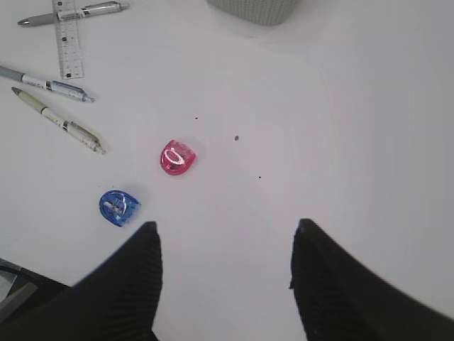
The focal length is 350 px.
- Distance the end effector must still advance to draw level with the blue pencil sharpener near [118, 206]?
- 25.1 cm
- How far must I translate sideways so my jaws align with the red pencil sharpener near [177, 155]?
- Left 5.3 cm
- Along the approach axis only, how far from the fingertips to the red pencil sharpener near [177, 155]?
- 28.6 cm
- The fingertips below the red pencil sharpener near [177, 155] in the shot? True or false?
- True
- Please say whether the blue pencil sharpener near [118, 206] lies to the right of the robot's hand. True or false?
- False
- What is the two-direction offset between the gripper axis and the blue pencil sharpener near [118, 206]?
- Left 12.0 cm and down 14.8 cm
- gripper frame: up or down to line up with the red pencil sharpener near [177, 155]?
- Down
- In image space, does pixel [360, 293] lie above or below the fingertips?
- Below
